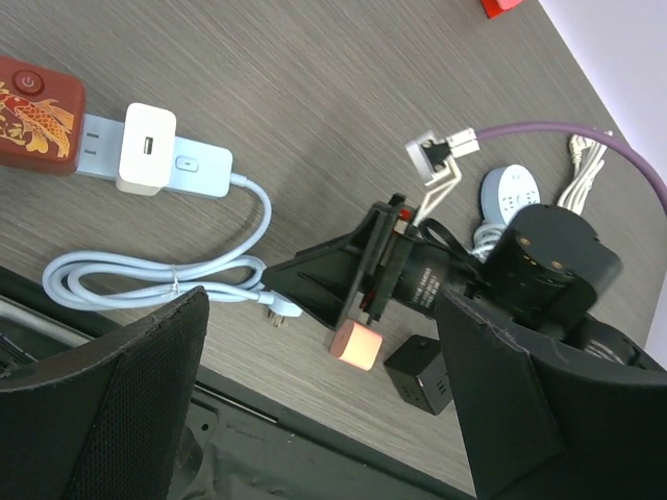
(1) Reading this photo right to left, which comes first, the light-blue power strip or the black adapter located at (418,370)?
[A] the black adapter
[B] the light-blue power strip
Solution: [A]
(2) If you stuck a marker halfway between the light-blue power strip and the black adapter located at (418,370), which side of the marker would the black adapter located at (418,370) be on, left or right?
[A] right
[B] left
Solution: [A]
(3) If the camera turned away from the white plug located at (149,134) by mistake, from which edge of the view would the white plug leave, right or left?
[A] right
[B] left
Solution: [B]
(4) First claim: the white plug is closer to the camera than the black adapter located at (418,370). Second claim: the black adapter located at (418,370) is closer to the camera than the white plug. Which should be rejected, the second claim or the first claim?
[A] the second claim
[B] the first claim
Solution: [A]
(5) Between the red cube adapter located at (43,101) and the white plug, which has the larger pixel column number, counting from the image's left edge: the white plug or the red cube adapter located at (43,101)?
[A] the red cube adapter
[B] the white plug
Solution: [B]
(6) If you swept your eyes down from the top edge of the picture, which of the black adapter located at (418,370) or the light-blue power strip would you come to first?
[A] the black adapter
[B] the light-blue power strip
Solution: [B]
